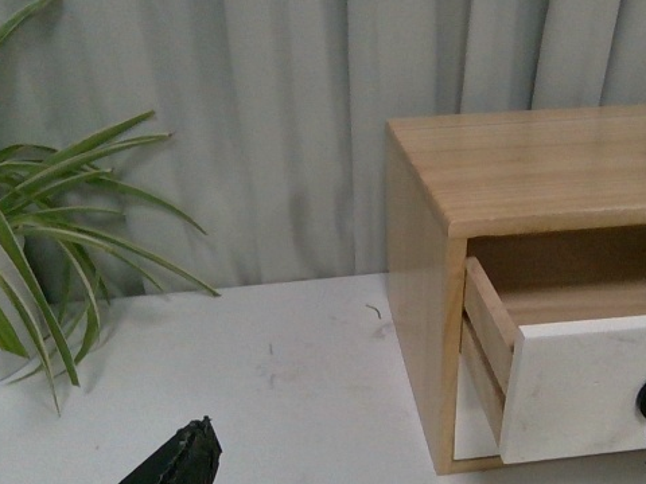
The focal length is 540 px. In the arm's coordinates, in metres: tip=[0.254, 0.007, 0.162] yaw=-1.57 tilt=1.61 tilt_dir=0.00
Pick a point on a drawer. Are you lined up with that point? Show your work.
Drawer: pixel (584, 378)
Spot straight below the gripper: below the image
Offset right in the image: about 0.089 m
Offset up in the image: about 0.114 m
Image right, in the arm's axes = (cos(yaw), sin(yaw)) = (cos(-1.57), sin(-1.57)) = (0.001, -1.000)
Image up, in the arm's axes = (-sin(yaw), cos(yaw)) = (1.000, 0.001)
Move = offset right * image right + offset up * image up = 0.089 * (0.001, -1.000) + 0.114 * (1.000, 0.001) = (0.114, -0.089) m
Target = tip + move = (0.254, 0.007) + (0.114, -0.089) = (0.368, -0.082) m
Distance to move = sqrt(0.114^2 + (-0.089)^2) = 0.145 m
Lined up (within 0.02 m)? 0.145 >= 0.02, so no
